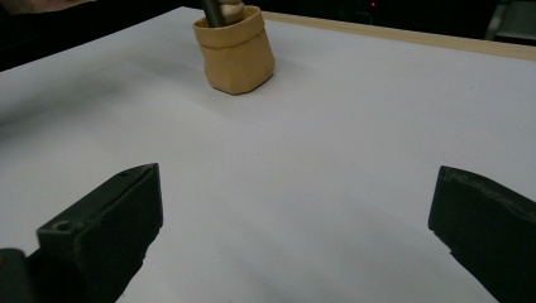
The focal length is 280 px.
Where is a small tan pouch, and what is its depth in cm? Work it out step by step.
Pixel: (235, 44)
Edges: (229, 27), (246, 91)
Apparent size = sqrt((246 - 229)^2 + (91 - 27)^2) = 66 px
Actual size: about 7.2 cm
Distance from the camera = focal length * actual size / apparent size = 280 * 7.2 / 66 = 30.5 cm
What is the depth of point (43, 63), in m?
0.510
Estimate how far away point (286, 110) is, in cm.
28.3
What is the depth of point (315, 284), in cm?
15.4
